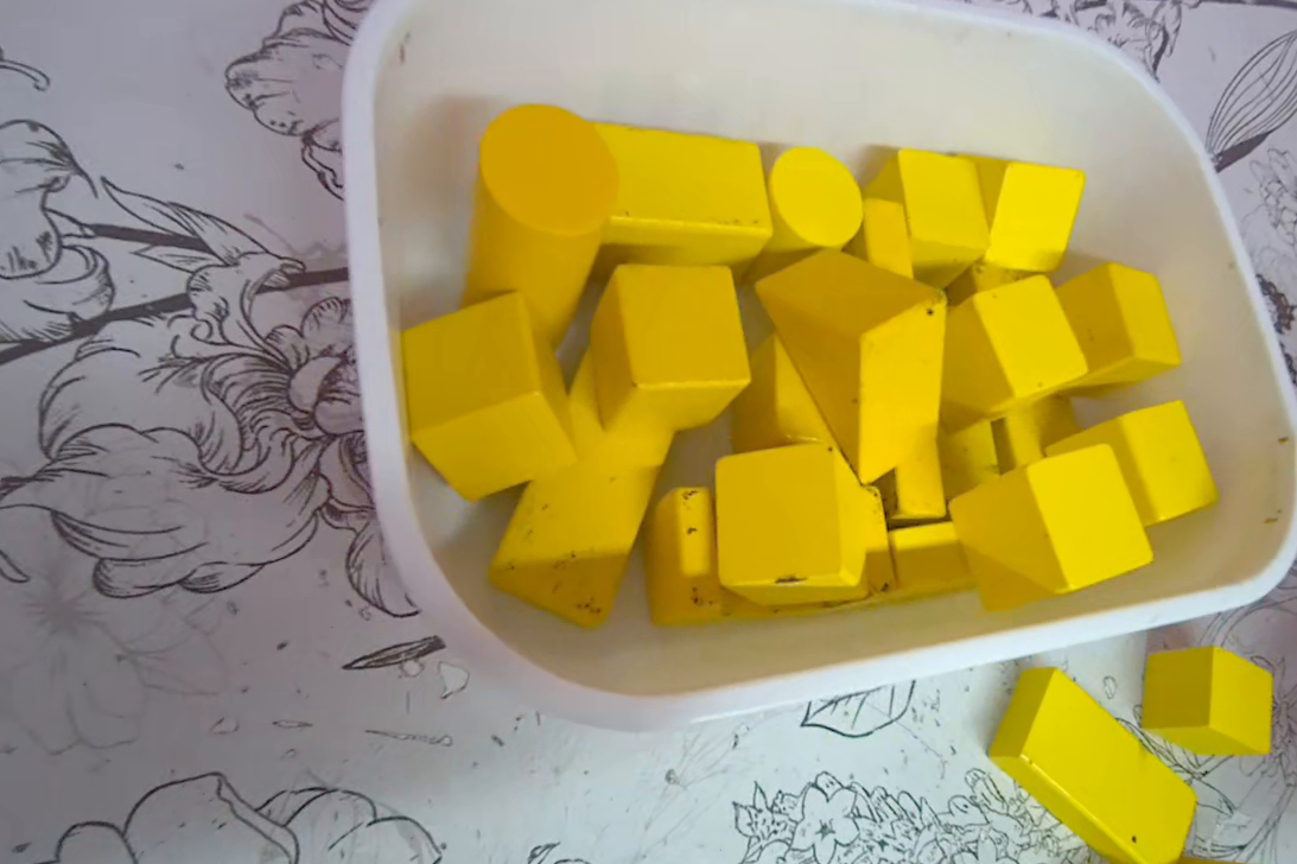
Measured in real life, the narrower of the yellow block at pixel 1067,751 and the white tub at pixel 687,44 is the yellow block.
With respect to the white tub at pixel 687,44, the yellow cube at pixel 489,425 is positioned to the left in the frame.
Taking the yellow block at pixel 1067,751 as reference, the yellow cube at pixel 489,425 appears on the left side in the photo.
Toward the white tub at pixel 687,44, the yellow cube at pixel 489,425 must move in the image in this vertical direction: up.
Vertical direction in the photo, the yellow block at pixel 1067,751 to the white tub at pixel 687,44: up.
